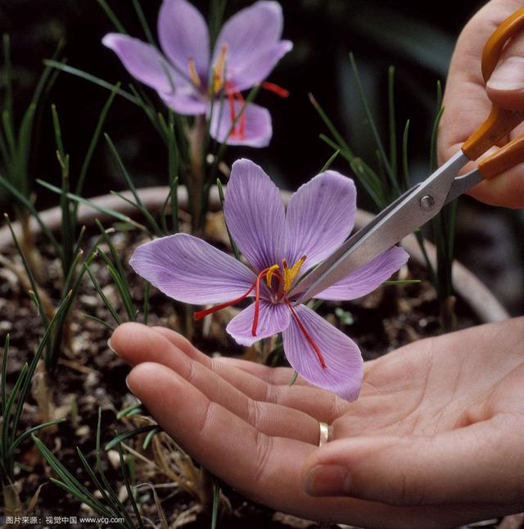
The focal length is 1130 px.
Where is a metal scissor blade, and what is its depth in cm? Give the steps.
Position in the image: (384, 229)
Edges: (295, 301), (467, 160)
Apparent span = sqrt((467 - 295)**2 + (301 - 160)**2) = 222 px
Physical span ~ 6.3 cm
Distance = focal length * physical span / apparent span = 1130 * 6.3 / 222 = 32.1 cm
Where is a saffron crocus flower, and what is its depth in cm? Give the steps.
Position in the image: (275, 270)
Edges: (179, 233), (361, 356)
Apparent span = sqrt((361 - 179)**2 + (356 - 233)**2) = 220 px
Physical span ~ 6.3 cm
Distance = focal length * physical span / apparent span = 1130 * 6.3 / 220 = 32.4 cm
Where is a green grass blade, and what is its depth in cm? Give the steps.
Position in the image: (35, 363)
Edges: (11, 441), (70, 292)
Apparent span = sqrt((70 - 11)**2 + (441 - 292)**2) = 160 px
Physical span ~ 4.5 cm
Distance = focal length * physical span / apparent span = 1130 * 4.5 / 160 = 31.8 cm
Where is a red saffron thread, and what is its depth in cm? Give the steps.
Position in the image: (306, 334)
Edges: (285, 297), (326, 367)
Apparent span = sqrt((326 - 285)**2 + (367 - 297)**2) = 81 px
Physical span ~ 2.3 cm
Distance = focal length * physical span / apparent span = 1130 * 2.3 / 81 = 32.1 cm
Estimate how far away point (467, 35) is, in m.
0.379
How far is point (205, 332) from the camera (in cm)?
40.0
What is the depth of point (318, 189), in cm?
32.9
